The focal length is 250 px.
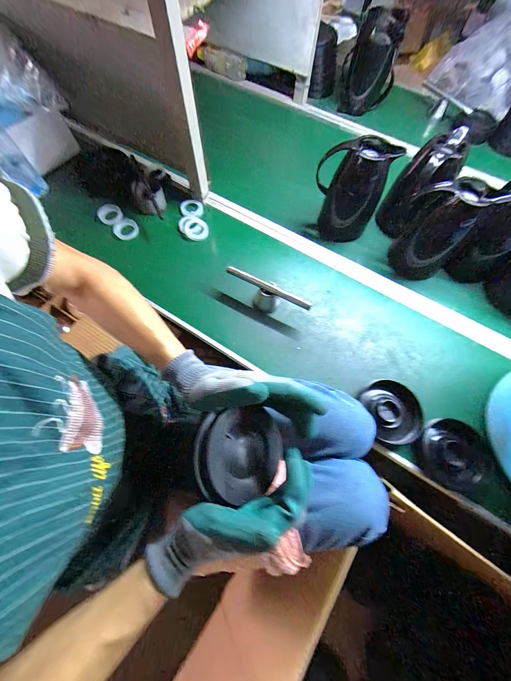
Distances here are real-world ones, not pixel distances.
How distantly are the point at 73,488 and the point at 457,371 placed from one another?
0.68 meters

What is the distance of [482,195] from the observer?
49.8 cm

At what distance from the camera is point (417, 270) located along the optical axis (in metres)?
0.64

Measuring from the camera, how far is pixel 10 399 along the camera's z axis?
19.1 cm

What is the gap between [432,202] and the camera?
535 mm

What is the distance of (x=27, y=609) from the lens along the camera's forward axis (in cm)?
18.9

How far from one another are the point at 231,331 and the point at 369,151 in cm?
48.6

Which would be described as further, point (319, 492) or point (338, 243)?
point (338, 243)

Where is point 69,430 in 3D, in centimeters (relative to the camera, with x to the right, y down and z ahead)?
(-18.6, 9.0, 25.0)

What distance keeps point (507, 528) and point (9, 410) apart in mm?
741

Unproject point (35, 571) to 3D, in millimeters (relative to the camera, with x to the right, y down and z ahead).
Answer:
(-172, 180, 196)

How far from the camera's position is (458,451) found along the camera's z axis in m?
0.47

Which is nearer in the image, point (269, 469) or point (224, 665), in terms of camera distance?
point (269, 469)

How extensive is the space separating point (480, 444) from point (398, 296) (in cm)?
34.7

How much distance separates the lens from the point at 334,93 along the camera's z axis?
93.1 cm

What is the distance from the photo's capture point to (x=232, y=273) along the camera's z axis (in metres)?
0.55

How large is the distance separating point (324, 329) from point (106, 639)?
0.54 meters

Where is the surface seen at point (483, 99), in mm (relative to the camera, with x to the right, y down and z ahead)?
(1195, -1263, 1314)

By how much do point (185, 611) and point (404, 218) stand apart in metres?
1.07

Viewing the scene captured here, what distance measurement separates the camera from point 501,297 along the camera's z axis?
60.4 centimetres

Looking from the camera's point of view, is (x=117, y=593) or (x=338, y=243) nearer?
(x=117, y=593)

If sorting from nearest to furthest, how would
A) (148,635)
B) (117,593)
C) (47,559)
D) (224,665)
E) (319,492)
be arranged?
(47,559), (117,593), (319,492), (224,665), (148,635)

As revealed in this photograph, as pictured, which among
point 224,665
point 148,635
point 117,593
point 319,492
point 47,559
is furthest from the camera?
point 148,635
